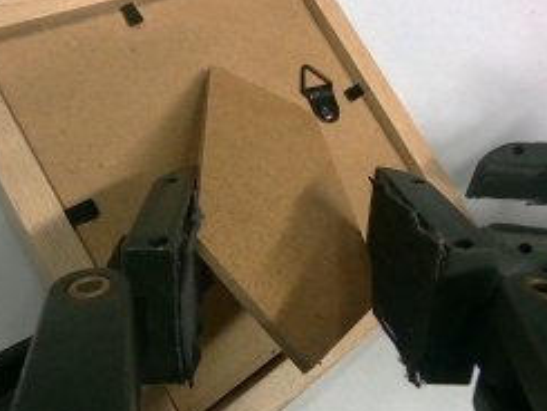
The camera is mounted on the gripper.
The image puts the spot at (295,282) at a depth of 3.4 in.
The image puts the spot at (344,137) at a depth of 6.0 in.
The image puts the spot at (367,5) at a depth of 8.6 in.
The image puts the spot at (322,25) at a depth of 6.4 in.
The image puts the spot at (456,365) at a depth of 2.9 in.
The image puts the spot at (483,273) at a depth of 2.8 in.
The distance from the camera to the spot at (161,251) is 2.7 in.
In the real scene, the spot at (344,137) and the spot at (456,365) are separated by 3.6 in, point to point.
